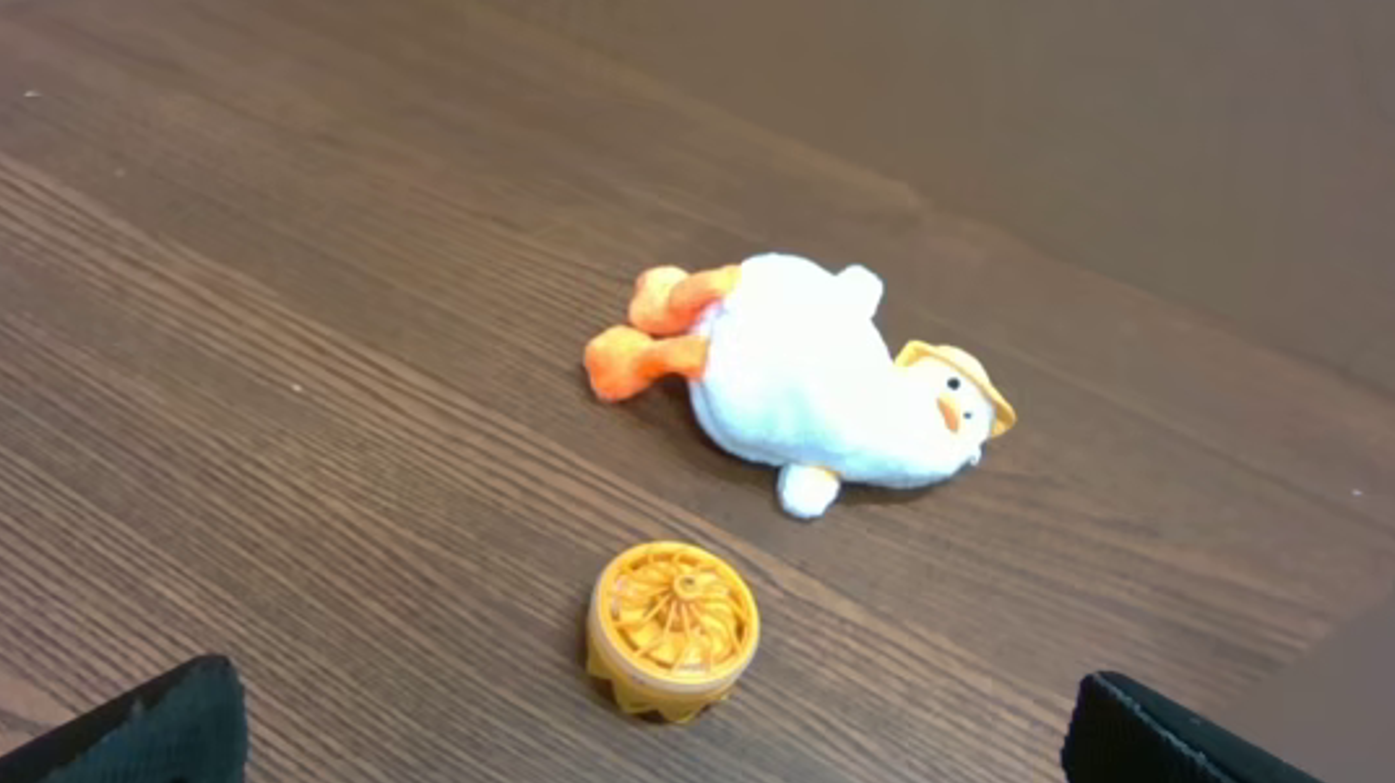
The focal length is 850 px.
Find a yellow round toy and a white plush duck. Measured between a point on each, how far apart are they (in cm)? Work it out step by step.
Yellow round toy: pixel (672, 607), depth ≈ 25.0 cm
White plush duck: pixel (834, 412), depth ≈ 31.0 cm
Gap in the image plane ≈ 8.3 cm
Depth gap = 31.0 − 25.0 = 6.0 cm
Total distance = √(gap in the image plane² + depth gap²) = √(8.3² + 6.0²) = 10.2 cm
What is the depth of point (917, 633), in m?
0.301
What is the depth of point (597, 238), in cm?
44.2
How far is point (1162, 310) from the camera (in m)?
0.548
